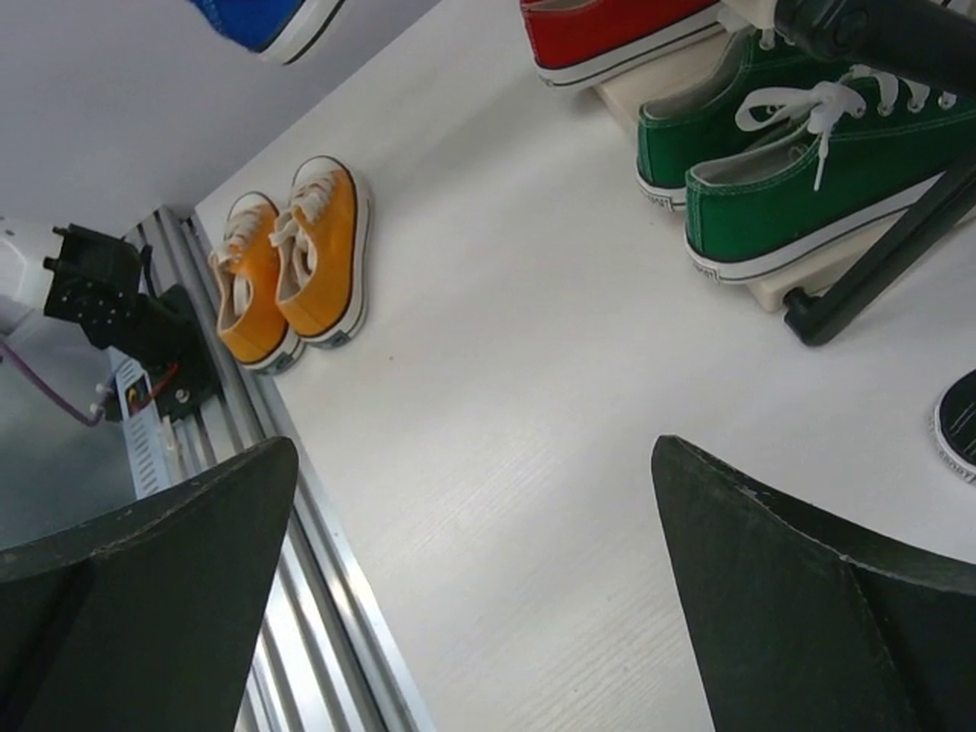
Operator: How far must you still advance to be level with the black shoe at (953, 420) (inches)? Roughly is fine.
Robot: 4 inches.
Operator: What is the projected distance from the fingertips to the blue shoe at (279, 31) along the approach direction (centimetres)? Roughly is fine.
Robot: 30 centimetres or so.
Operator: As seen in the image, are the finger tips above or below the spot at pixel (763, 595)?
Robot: The finger tips appear above the spot at pixel (763, 595) in the image.
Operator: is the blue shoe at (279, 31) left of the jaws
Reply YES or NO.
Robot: YES
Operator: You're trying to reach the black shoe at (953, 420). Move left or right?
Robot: Easy: right.
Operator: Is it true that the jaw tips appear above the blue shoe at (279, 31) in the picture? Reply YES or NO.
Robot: NO.
